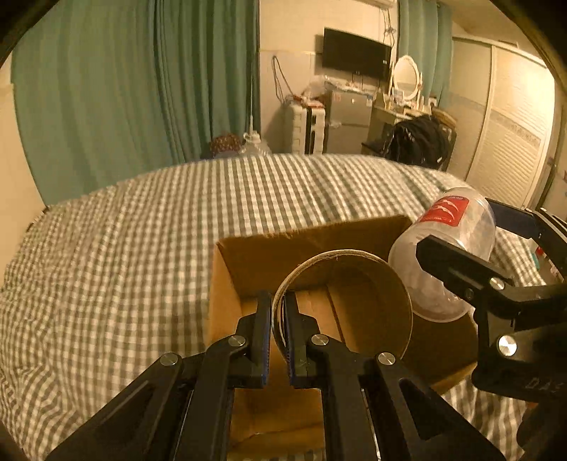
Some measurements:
what's the real distance point (401, 207) to point (296, 185)
(Unit: centimeters) 21.7 cm
depth of point (383, 404)
(Unit: centimeters) 4.8 cm
In terms of depth, which comes first from the camera: point (296, 185) or point (198, 110)? point (296, 185)
Need depth of point (361, 244) from the camera. (Unit: centimeters) 23.9 cm
Quick check: how far is point (198, 110) from point (383, 404)? (Unit: centimeters) 227.8 cm
So how far away from us is point (254, 184) in this picture? (Unit: centimeters) 42.4 cm
Estimate depth: point (401, 207). (Unit: centimeters) 37.2 cm
